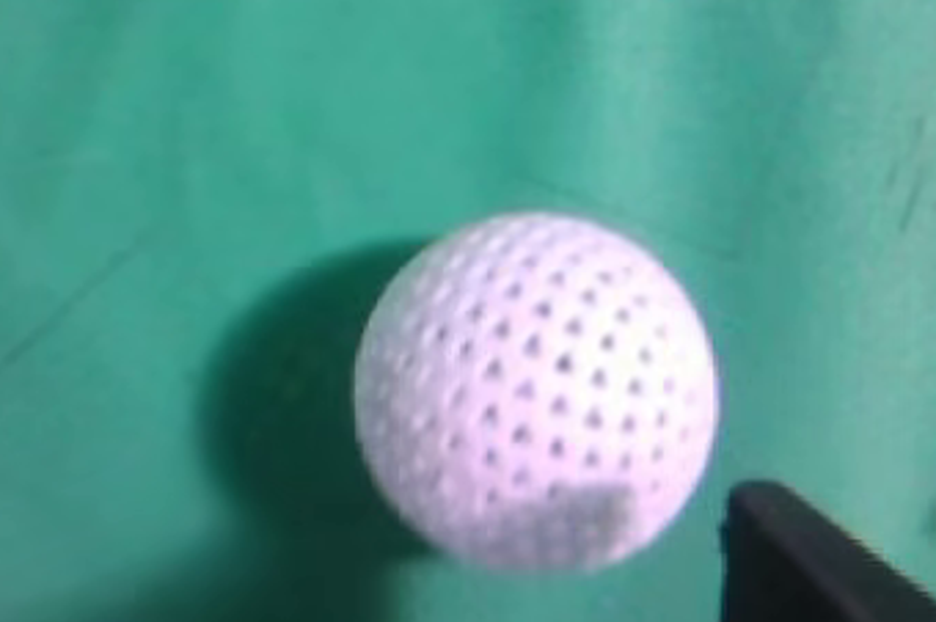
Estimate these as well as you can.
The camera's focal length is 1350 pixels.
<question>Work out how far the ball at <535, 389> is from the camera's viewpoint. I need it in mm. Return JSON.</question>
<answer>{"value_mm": 143}</answer>
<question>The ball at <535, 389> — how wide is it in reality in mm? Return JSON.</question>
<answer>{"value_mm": 41}</answer>
